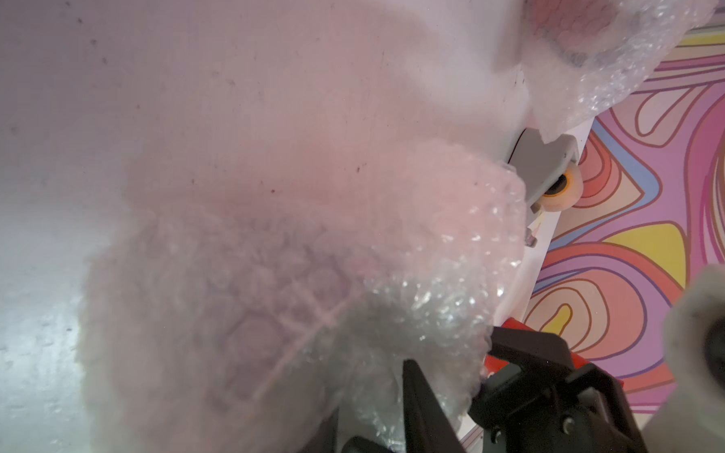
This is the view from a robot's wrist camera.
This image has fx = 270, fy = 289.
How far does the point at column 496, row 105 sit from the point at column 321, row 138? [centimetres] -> Roughly 17.9 centimetres.
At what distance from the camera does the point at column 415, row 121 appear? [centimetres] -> Somewhere near 17.5 centimetres.
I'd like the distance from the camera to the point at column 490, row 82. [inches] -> It's roughly 8.6 inches from the lens.
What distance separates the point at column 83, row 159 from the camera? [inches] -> It's roughly 3.4 inches from the lens.
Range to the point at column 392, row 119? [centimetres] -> It's roughly 16.2 centimetres from the lens.
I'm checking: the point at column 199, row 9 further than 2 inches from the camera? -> yes
